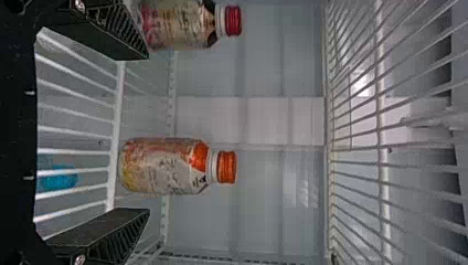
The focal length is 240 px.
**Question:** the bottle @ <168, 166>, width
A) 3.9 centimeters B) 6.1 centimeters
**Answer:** B) 6.1 centimeters

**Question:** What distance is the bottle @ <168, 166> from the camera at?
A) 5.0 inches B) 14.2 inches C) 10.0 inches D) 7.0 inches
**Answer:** C) 10.0 inches

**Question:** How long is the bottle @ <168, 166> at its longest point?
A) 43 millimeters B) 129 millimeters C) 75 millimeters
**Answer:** B) 129 millimeters

